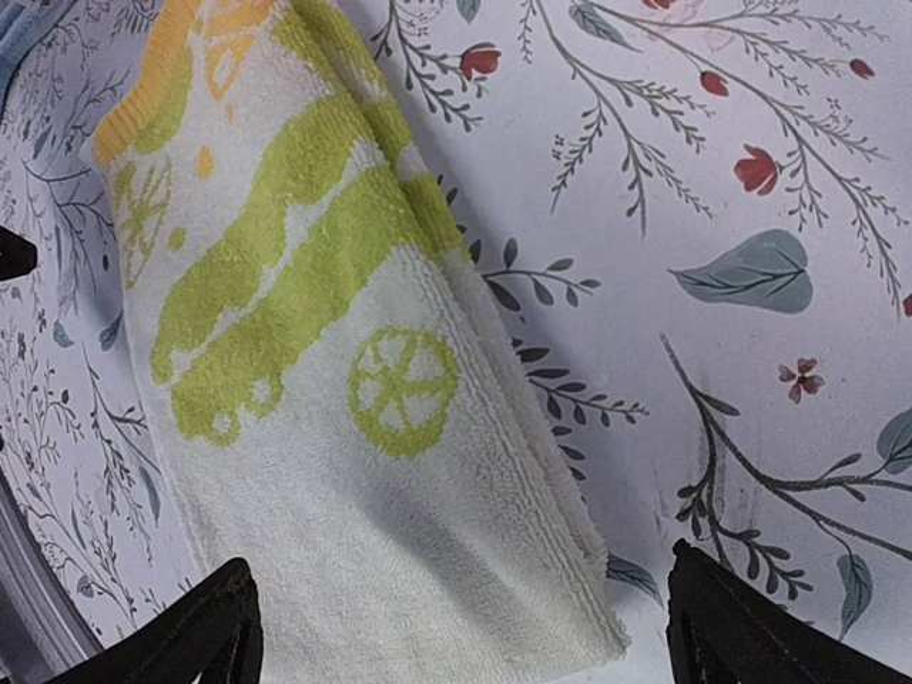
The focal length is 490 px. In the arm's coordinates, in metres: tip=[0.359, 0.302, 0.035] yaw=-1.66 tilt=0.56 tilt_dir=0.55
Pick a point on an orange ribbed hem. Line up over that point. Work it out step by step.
Orange ribbed hem: at (134, 113)
Spot straight below the gripper: (478, 568)
Gap right in the image ≈ -0.139 m
Gap up in the image ≈ 0.145 m
Image right, in the arm's axes = (cos(yaw), sin(yaw)) = (cos(-1.66), sin(-1.66)) = (-0.089, -0.996)
Image up, in the arm's axes = (-sin(yaw), cos(yaw)) = (0.996, -0.089)
Move = gap right * image right + gap up * image up = -0.139 * (-0.089, -0.996) + 0.145 * (0.996, -0.089) = (0.157, 0.126) m
Target = tip + move = (0.359, 0.302) + (0.157, 0.126) = (0.516, 0.428) m
Distance to move = sqrt(0.157^2 + 0.126^2) = 0.201 m
Lined up before the move (within 0.02 m)? 0.201 >= 0.02, so no
